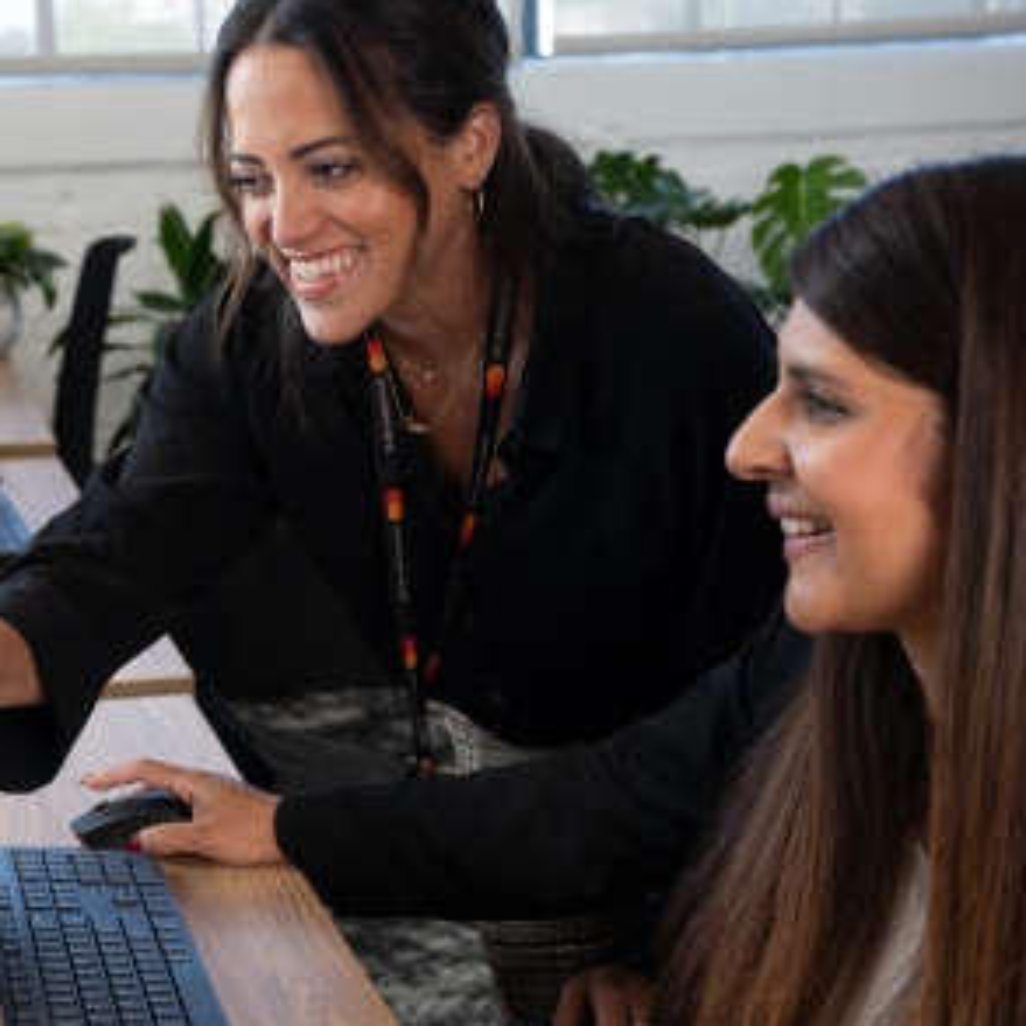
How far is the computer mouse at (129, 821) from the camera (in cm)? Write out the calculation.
Opposite edges: (79, 840), (177, 796)
Real size ~ 7.5 cm
Size in the image = sqrt((177 - 79)**2 + (840 - 796)**2) = 107 px
Focal length ~ 1780 px
Distance from the camera = focal length * real size / size in the image = 1780 * 7.5 / 107 = 124.8 cm
